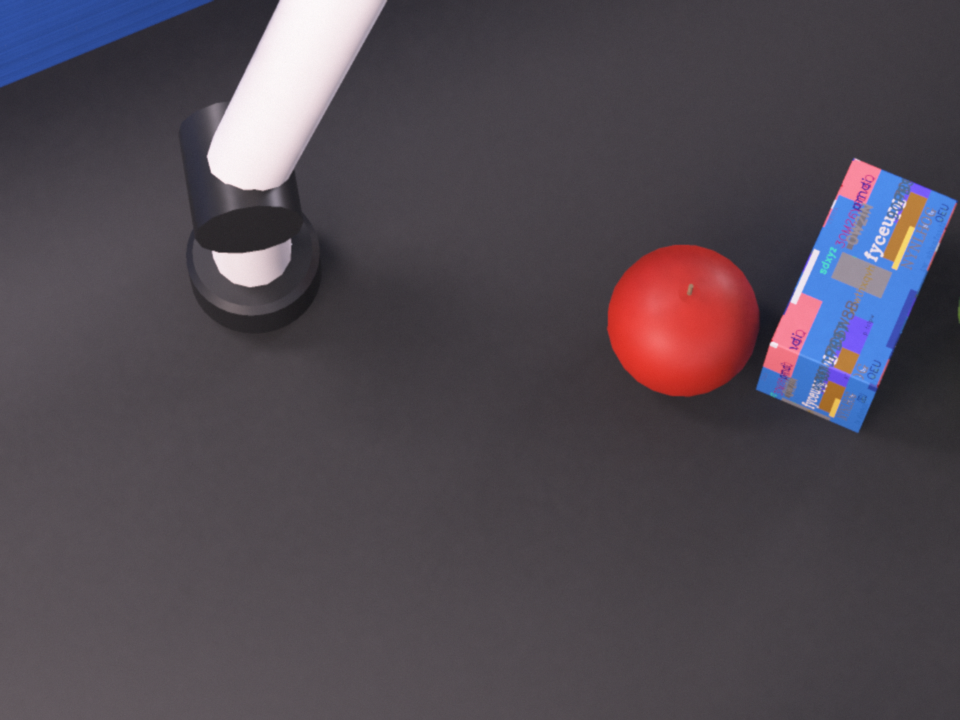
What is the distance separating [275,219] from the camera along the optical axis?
4.558ft

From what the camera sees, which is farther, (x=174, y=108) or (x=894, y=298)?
(x=174, y=108)

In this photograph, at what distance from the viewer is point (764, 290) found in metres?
1.530

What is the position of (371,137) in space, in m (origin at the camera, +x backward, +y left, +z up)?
(-1.562, 0.064, 0.131)

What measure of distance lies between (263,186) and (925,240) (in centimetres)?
36.9

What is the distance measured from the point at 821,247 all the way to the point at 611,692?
10.59 inches

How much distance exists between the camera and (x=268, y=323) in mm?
1500

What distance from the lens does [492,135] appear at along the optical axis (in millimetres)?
1563

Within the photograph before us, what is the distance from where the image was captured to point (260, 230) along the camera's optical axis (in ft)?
4.588

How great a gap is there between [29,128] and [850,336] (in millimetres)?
495

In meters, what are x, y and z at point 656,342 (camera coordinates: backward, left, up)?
(-1.445, -0.096, 0.009)

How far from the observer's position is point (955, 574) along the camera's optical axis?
1.469 m

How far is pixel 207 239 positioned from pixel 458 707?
28.6 centimetres

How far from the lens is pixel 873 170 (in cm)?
147.9

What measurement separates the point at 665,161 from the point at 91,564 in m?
0.406

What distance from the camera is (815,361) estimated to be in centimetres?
143.7

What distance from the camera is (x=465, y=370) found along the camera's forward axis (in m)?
1.509

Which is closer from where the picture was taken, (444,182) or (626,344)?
(626,344)

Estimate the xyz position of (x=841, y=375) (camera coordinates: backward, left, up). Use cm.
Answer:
(-143.8, -19.5, -0.8)

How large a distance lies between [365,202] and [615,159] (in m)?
0.149
